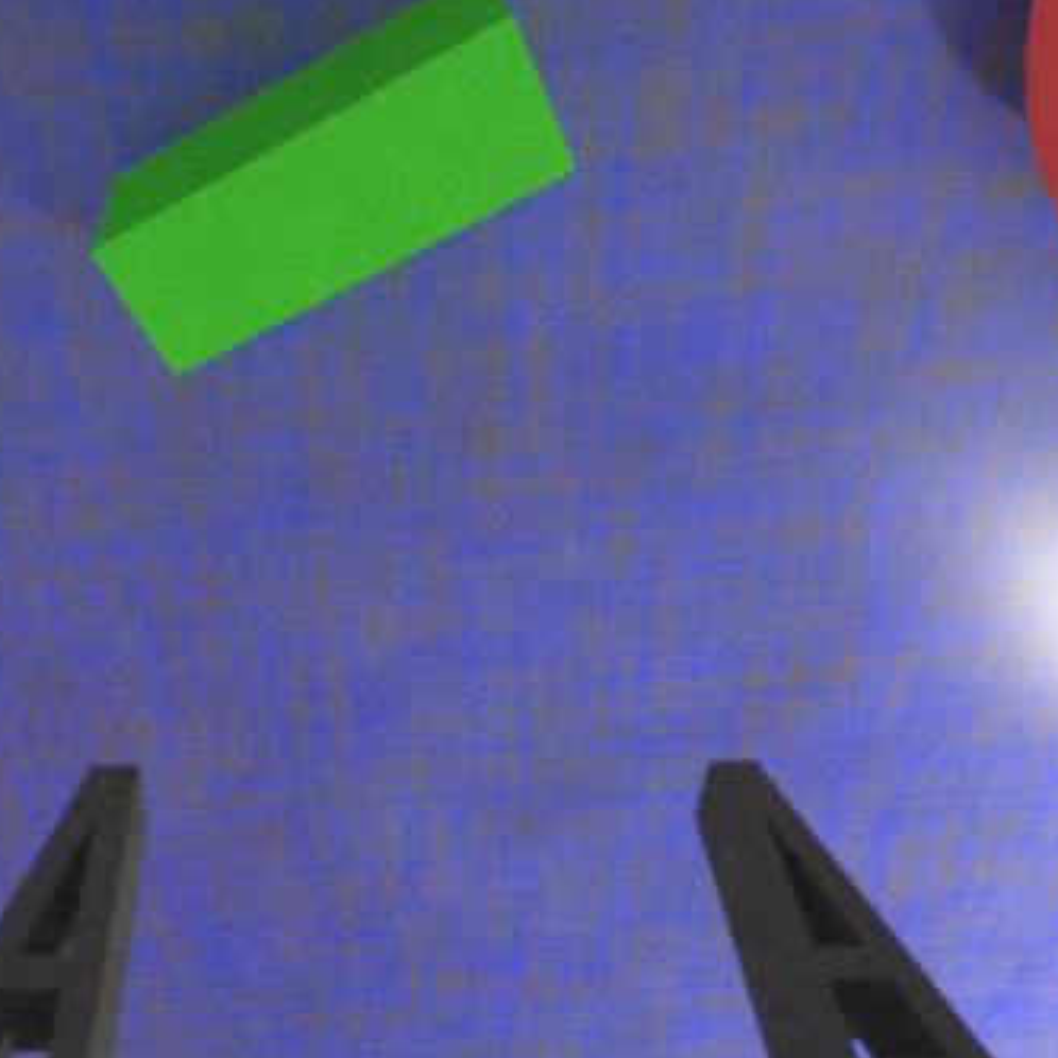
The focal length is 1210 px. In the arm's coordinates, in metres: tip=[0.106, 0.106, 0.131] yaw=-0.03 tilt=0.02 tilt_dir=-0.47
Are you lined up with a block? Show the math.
Block: at (333, 173)
Going straight down, the gripper lands at: (360, 245)
Gap right in the image ≈ -0.005 m
Gap up in the image ≈ 0.015 m
Image right, in the arm's axes = (cos(yaw), sin(yaw)) = (cos(-0.03), sin(-0.03)) = (1.000, -0.030)
Image up, in the arm's axes = (-sin(yaw), cos(yaw)) = (0.030, 1.000)
Move = gap right × image right + gap up × image up = -0.005 × (1.000, -0.030) + 0.015 × (0.030, 1.000) = (-0.005, 0.015) m
Goal = tip + move = (0.106, 0.106) + (-0.005, 0.015) = (0.101, 0.121) m
Distance to move = √((-0.005)² + 0.015²) = 0.016 m
Lined up (within 0.02 m)? 0.016 < 0.02, so yes
